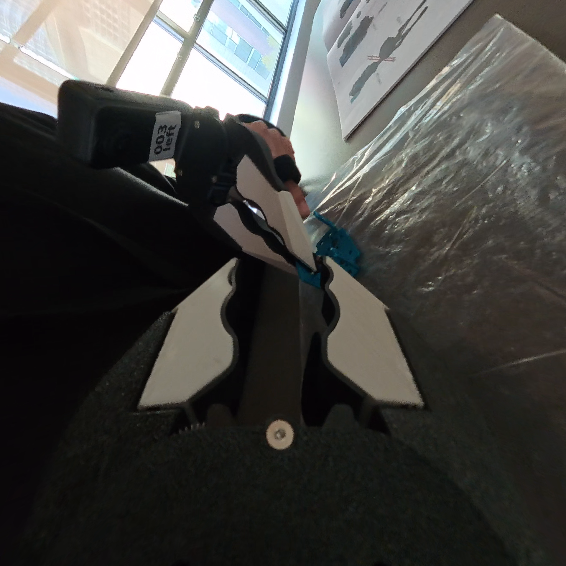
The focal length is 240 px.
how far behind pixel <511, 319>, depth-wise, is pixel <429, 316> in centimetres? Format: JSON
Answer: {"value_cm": 2.5}
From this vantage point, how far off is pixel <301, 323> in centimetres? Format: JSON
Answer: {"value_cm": 19.8}
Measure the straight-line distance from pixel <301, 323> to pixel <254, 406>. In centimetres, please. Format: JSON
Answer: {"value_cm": 9.4}
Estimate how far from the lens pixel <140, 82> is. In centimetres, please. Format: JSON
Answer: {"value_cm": 176.8}
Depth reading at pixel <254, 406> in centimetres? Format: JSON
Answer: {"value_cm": 22.0}
